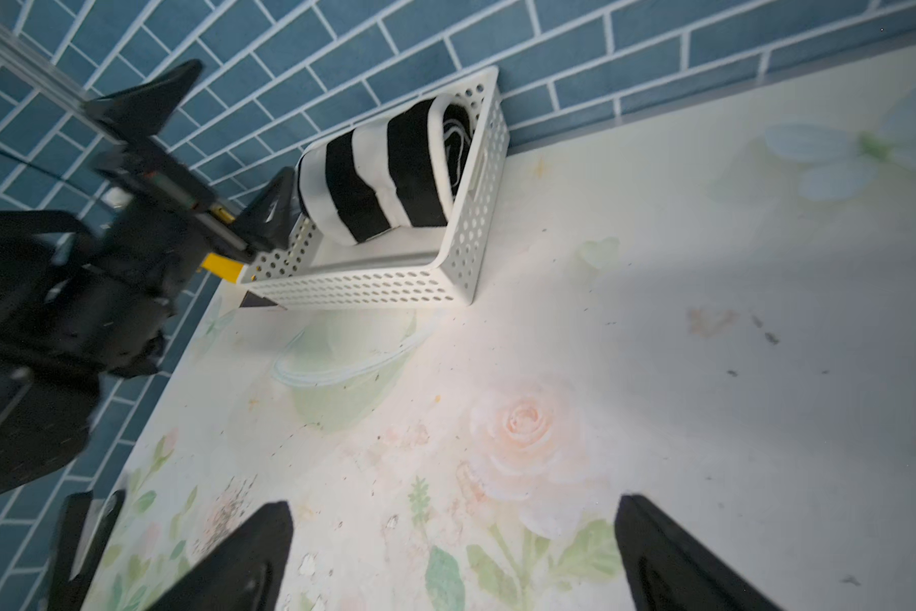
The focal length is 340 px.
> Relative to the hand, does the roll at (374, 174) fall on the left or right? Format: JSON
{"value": "left"}
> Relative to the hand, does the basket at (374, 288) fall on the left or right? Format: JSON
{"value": "left"}
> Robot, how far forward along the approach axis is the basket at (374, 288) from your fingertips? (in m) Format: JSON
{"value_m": 0.293}
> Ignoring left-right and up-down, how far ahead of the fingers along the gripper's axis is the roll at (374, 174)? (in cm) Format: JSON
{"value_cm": 37.1}
